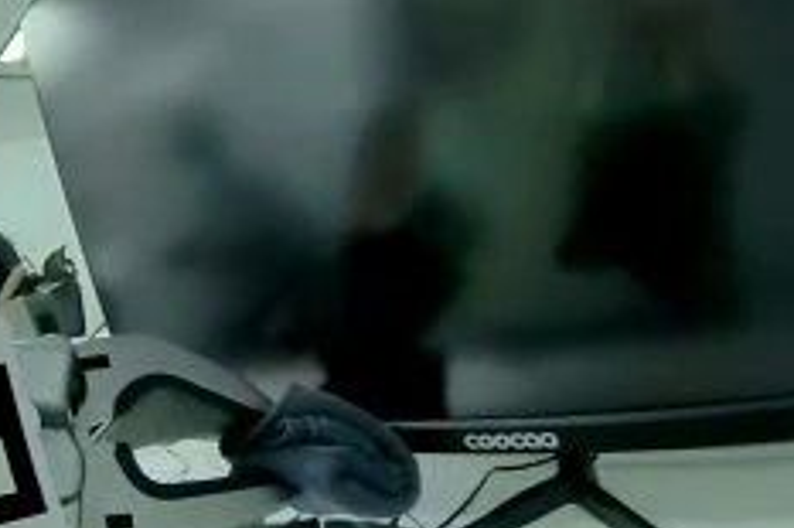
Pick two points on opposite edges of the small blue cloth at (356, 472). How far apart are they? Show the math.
True size: about 7.9 cm
Edge pixels: (258, 423), (413, 501)
Size in the image = sqrt((413 - 258)^2 + (501 - 423)^2) = 174 px
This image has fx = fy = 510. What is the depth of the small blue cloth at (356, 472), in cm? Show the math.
Depth = focal length * true size / size in the image = 510 * 7.9 / 174 = 23.2 cm
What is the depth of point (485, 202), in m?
0.207
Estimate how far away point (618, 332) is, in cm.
18.8
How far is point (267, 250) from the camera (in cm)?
28.4
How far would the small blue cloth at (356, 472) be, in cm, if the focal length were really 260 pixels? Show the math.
Depth = focal length * true size / size in the image = 260 * 7.9 / 174 = 11.8 cm
